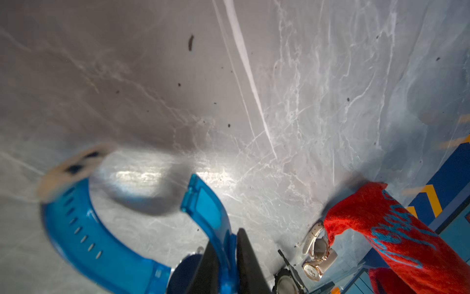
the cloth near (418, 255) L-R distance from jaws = right 21 cm
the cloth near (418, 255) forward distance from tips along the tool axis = 5 cm
